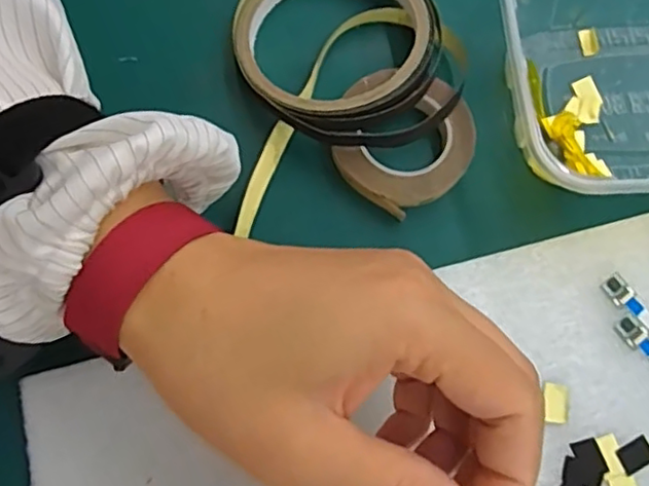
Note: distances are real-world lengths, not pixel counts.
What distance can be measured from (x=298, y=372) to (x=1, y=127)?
0.131m

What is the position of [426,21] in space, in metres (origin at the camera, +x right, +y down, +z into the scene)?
(0.046, -0.101, 0.290)

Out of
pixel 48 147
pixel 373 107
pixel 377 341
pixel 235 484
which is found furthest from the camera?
pixel 373 107

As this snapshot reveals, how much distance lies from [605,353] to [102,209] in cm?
20.4

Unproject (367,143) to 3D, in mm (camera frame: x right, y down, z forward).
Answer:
(18, -44, 282)

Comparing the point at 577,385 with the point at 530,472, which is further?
the point at 577,385

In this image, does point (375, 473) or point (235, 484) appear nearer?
point (375, 473)

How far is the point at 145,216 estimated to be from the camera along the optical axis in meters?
0.205

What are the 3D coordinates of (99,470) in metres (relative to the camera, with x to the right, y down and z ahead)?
(-0.084, 0.084, 0.248)

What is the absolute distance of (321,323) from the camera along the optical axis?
17.8 cm

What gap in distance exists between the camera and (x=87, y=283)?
198 millimetres

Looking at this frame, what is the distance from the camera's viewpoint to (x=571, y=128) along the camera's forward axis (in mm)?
301

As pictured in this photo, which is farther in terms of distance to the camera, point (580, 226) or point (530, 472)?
point (580, 226)

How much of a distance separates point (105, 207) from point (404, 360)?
100 mm

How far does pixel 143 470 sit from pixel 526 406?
5.70 inches

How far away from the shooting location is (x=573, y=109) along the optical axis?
0.304 metres

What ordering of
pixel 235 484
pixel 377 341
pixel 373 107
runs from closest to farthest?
1. pixel 377 341
2. pixel 235 484
3. pixel 373 107

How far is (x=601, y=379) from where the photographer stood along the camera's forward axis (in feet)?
0.884

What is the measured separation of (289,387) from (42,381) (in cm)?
12.6

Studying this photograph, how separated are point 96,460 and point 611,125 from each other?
0.264 meters

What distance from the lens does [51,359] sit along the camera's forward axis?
10.08 inches

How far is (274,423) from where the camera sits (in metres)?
0.178

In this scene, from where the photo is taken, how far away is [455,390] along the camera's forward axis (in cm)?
18.5
